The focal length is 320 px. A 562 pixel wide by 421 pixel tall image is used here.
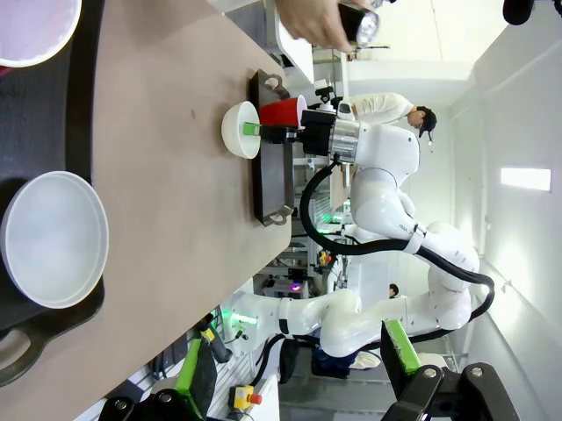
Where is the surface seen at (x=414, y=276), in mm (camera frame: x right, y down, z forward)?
(1965, 898, 4323)

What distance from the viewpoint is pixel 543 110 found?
2.14m

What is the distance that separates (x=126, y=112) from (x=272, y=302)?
78.6 cm

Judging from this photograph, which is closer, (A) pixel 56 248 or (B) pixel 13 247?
(B) pixel 13 247

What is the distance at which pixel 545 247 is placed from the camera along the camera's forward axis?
2194 mm

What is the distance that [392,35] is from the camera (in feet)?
11.64

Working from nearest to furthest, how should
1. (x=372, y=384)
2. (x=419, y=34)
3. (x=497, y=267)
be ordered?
(x=497, y=267) → (x=419, y=34) → (x=372, y=384)

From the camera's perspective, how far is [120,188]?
1.162 feet

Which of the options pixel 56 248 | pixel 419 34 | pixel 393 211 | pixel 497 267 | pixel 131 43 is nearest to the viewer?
pixel 56 248

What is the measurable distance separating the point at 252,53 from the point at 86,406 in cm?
79.2

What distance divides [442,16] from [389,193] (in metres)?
4.23

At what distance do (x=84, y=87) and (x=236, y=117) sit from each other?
1.037ft

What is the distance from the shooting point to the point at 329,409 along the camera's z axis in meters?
3.83

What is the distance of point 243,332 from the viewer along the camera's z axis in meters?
0.98

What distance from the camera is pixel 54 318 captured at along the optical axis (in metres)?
0.24

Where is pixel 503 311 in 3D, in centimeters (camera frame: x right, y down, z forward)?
(250.8, 108.5, 284.8)

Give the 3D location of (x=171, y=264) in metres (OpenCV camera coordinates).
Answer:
(-0.164, 0.074, 0.458)

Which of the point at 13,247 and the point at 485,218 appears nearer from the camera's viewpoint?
the point at 13,247

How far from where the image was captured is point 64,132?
0.26 m

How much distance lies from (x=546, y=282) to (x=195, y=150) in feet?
10.20

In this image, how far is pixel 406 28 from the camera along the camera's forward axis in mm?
3460

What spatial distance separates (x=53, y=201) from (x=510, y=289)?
12.432 ft

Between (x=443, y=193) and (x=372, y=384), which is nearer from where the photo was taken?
(x=372, y=384)
